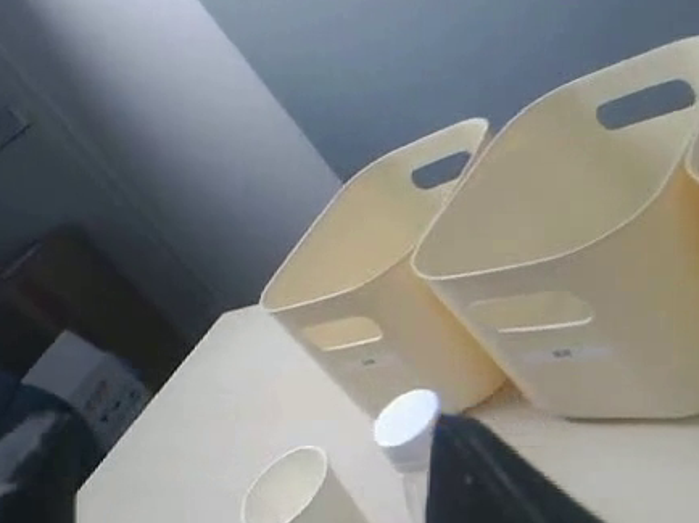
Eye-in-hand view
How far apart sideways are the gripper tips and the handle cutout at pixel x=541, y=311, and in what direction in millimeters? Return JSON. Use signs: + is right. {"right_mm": 176}
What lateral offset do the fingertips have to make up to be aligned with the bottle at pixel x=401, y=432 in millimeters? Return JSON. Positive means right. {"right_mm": 71}
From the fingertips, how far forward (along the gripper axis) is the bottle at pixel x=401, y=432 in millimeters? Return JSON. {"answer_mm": 222}
